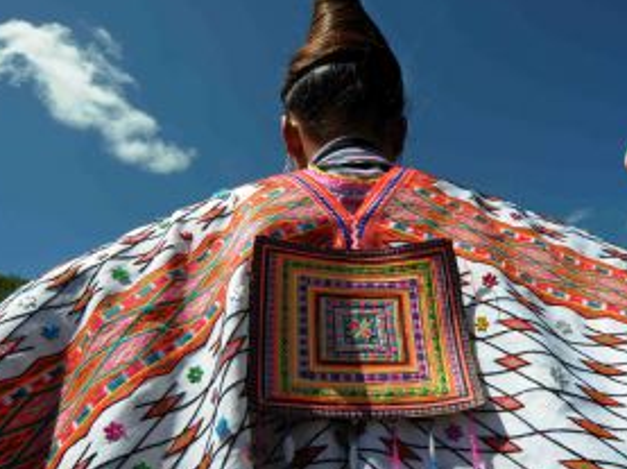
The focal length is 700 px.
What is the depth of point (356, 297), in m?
0.793
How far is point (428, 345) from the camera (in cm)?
76.5
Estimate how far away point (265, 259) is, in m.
0.767
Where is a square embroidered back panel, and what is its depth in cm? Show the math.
Position in the image: (358, 329)
Endpoints: (252, 302), (474, 359)
Size in the image = sqrt((474 - 252)^2 + (359 - 302)^2) = 229 px
Physical size: about 25.0 cm
Distance from the camera = focal length * physical size / size in the image = 700 * 25.0 / 229 = 76.4 cm
